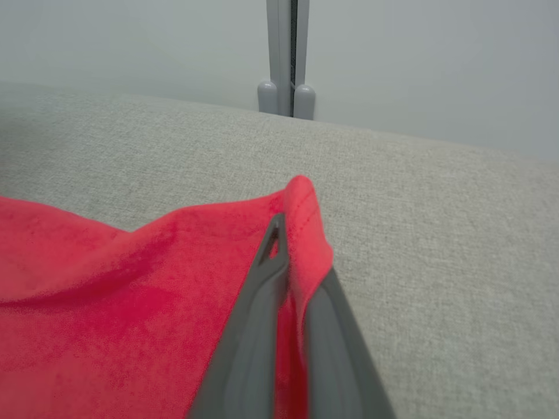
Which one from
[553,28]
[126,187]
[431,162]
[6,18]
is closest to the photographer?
[126,187]

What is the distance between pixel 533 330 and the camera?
13.4 centimetres

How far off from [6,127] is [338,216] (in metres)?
0.29

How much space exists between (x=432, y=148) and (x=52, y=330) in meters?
0.28

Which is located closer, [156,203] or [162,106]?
[156,203]

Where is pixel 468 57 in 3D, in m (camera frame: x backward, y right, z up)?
(-0.395, 0.280, 0.226)

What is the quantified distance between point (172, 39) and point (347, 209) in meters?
0.50

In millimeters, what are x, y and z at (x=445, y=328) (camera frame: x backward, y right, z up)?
(-136, 83, -59)

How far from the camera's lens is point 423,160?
22.3 centimetres

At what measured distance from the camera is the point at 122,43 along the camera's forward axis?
21.20 inches

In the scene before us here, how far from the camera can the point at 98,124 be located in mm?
248

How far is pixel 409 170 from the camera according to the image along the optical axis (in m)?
0.21

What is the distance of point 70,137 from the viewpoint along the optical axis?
0.23 meters

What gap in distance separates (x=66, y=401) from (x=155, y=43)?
573mm

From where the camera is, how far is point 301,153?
22.1 centimetres

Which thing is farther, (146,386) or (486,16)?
(486,16)

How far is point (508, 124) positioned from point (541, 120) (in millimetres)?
46

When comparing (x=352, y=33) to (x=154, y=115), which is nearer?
(x=154, y=115)

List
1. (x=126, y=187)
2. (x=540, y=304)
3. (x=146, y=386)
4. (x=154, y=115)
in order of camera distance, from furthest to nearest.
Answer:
(x=154, y=115), (x=126, y=187), (x=540, y=304), (x=146, y=386)

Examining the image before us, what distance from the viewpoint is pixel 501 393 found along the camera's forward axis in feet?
0.39

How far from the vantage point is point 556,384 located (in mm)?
119

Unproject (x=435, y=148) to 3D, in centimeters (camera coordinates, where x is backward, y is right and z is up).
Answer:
(-24.1, 13.8, 5.5)

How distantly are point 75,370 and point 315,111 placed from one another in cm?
52.1
